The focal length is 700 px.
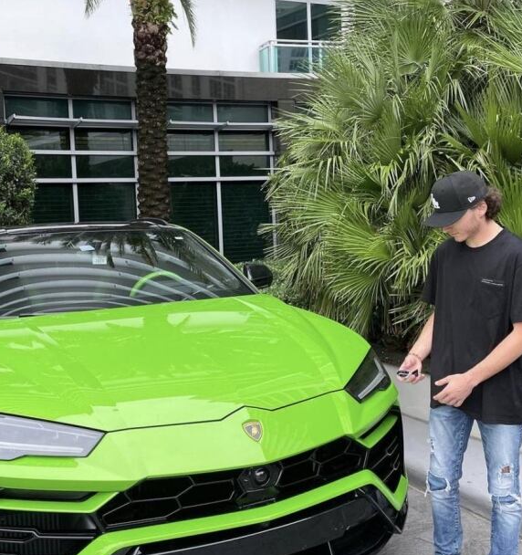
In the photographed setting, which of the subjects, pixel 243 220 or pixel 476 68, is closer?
pixel 476 68

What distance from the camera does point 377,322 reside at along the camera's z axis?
5.94 m

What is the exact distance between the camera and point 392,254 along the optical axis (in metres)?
5.10

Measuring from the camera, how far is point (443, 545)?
2.95 metres

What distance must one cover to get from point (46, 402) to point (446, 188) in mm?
1637

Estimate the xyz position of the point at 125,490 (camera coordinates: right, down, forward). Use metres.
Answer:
(-0.43, 0.68, 2.23)

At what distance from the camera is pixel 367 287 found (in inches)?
207

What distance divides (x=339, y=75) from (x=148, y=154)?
4.88 m

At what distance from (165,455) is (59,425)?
0.38 meters

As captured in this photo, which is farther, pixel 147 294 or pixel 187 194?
pixel 187 194

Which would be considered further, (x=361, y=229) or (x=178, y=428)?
(x=361, y=229)

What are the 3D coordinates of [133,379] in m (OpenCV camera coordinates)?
(-0.47, 0.38, 2.61)

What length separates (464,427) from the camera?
9.31 feet

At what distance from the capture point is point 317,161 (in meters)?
6.13

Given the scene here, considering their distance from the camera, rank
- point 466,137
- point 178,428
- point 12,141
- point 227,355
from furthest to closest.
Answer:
point 12,141, point 466,137, point 227,355, point 178,428

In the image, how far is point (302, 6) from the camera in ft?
61.3

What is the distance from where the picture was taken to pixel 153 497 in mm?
2289

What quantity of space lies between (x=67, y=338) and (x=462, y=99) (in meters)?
3.61

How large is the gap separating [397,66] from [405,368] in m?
3.27

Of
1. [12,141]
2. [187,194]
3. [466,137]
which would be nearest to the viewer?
[466,137]

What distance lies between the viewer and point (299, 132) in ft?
21.4

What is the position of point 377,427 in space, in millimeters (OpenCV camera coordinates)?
(460, 594, 2767)

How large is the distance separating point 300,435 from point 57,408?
848mm
